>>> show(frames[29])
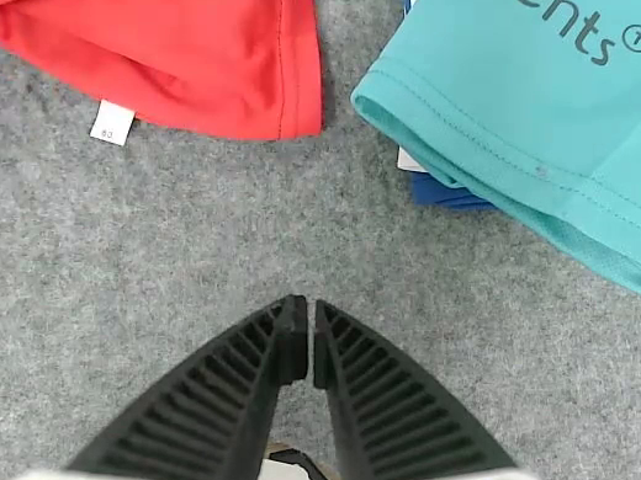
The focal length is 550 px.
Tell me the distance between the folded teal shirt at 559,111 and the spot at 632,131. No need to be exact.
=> Approximately 1 inch.
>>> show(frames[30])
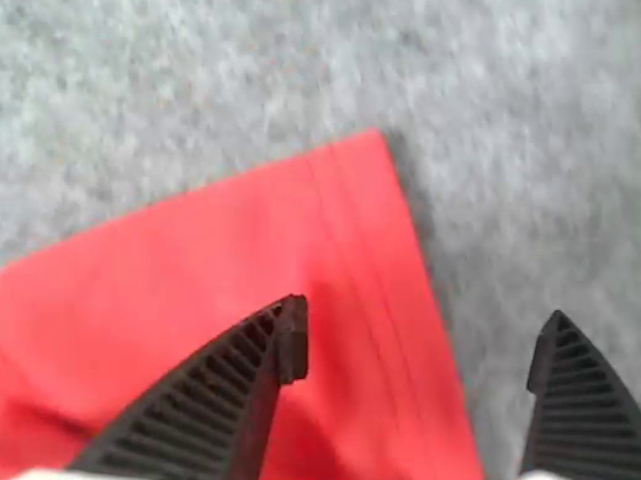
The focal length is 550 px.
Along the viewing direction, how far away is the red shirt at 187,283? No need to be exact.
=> Depth: 5 inches.
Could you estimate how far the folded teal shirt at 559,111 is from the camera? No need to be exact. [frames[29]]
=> Looks like 7 inches.
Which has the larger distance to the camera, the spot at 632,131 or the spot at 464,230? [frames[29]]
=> The spot at 464,230, by depth.
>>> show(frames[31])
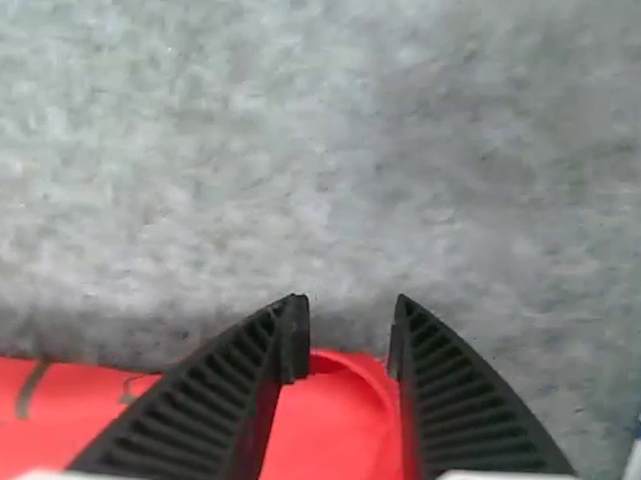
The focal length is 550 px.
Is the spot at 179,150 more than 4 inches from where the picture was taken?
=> Yes.
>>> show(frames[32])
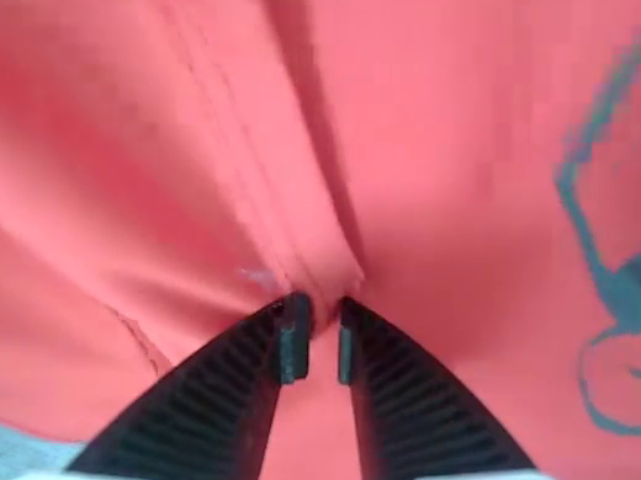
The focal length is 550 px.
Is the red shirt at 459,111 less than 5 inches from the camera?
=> Yes.
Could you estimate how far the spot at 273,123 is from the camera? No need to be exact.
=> Close to 4 inches.
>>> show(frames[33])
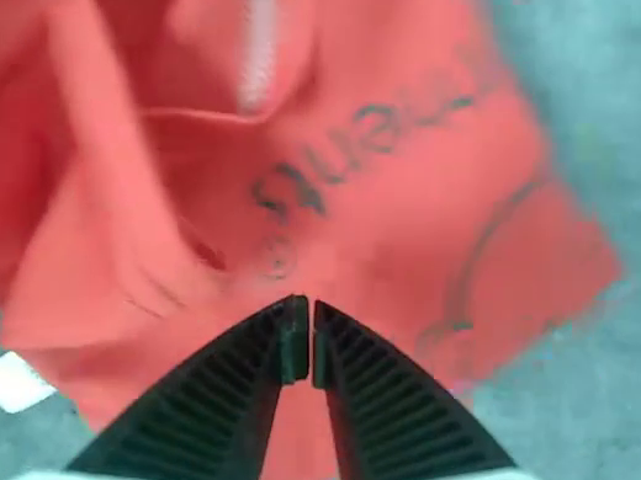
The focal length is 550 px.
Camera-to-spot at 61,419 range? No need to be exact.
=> 8 inches.
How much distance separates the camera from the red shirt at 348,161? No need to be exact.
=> Somewhere near 6 inches.
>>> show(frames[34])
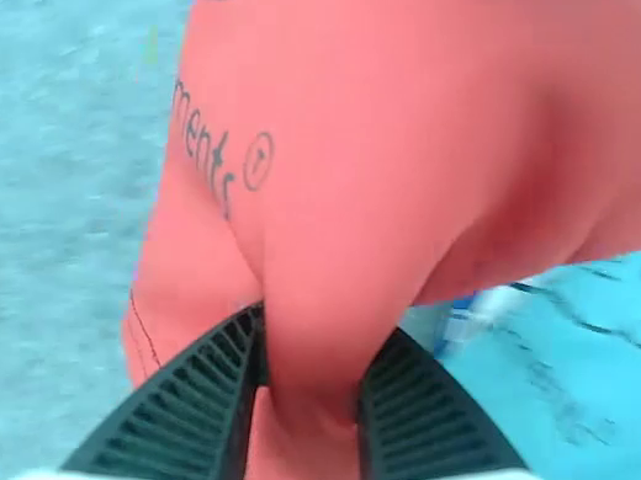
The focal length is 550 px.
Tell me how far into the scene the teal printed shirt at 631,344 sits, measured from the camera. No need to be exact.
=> Depth: 11 inches.
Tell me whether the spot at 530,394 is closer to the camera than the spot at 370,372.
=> No.
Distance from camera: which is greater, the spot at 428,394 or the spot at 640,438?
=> Looks like the spot at 640,438.
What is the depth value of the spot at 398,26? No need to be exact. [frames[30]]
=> Approximately 5 inches.
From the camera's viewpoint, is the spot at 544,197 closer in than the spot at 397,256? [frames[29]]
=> Yes.
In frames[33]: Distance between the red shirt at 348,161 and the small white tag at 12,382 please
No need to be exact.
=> 5 inches or so.
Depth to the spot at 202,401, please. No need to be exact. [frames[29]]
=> 4 inches from the camera.
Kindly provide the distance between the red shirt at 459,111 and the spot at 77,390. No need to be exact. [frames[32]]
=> roughly 5 inches
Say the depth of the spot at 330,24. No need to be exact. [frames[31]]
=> The spot at 330,24 sits about 6 inches away.
